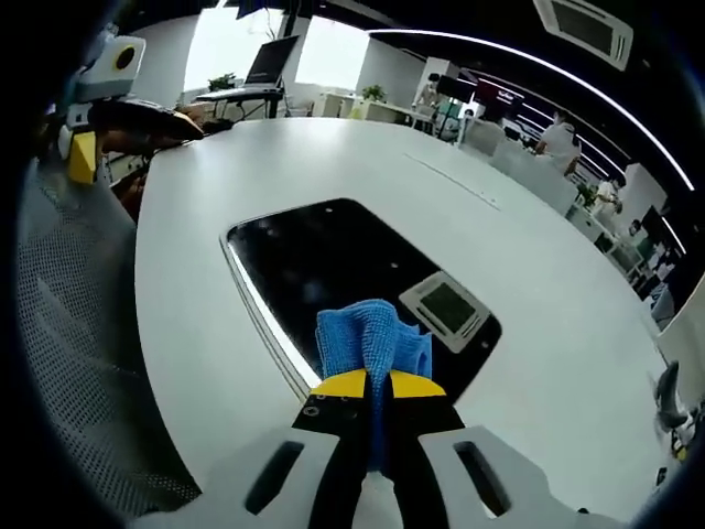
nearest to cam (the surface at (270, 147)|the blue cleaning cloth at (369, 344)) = blue cleaning cloth at (369, 344)
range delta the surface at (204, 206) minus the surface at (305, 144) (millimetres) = -228
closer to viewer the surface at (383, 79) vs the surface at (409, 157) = surface at (409, 157)
